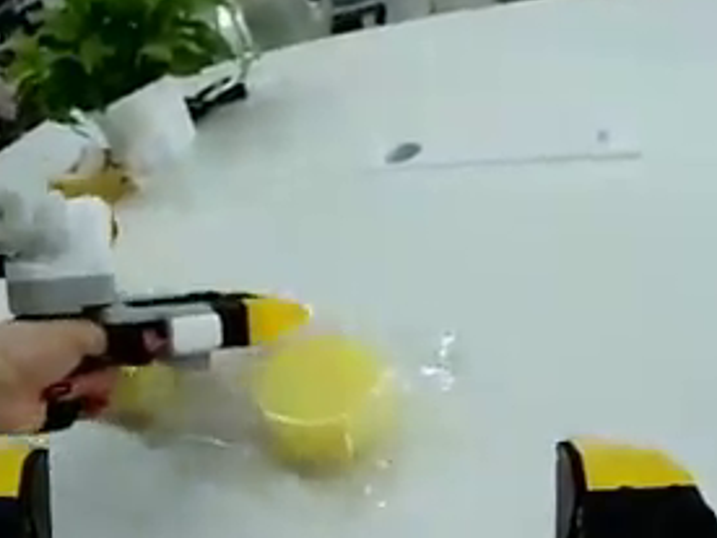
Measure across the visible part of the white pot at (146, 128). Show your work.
Physical size ≈ 13.4 cm
Edge pixels: (110, 149), (184, 112)
Size in the image = √((184 - 110)² + (149 - 112)²) = 83 px
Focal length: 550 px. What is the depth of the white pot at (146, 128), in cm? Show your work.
Depth = focal length × physical size / size in the image = 550 × 13.4 / 83 = 88.8 cm
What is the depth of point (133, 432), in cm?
36.6
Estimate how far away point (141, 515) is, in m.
0.30
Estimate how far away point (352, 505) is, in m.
0.26
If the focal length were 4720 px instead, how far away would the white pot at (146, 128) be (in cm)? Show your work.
Depth = focal length × physical size / size in the image = 4720 × 13.4 / 83 = 762.0 cm
